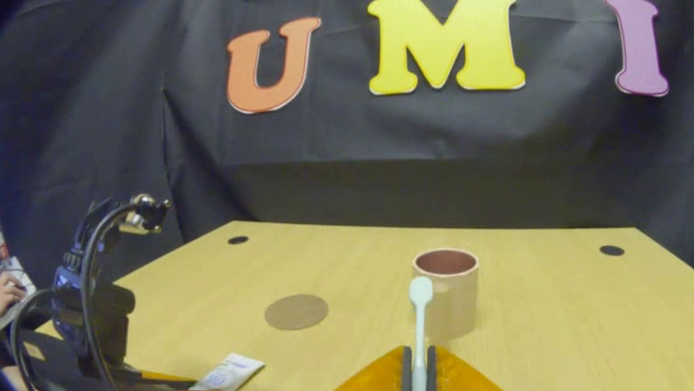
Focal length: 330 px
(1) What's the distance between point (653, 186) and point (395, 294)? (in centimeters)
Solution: About 63.1 centimeters, straight-line.
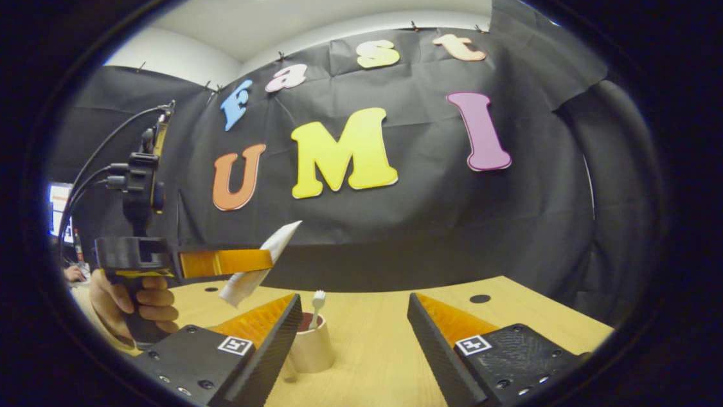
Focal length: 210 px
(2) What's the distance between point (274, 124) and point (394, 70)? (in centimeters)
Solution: About 56.6 centimeters, straight-line.
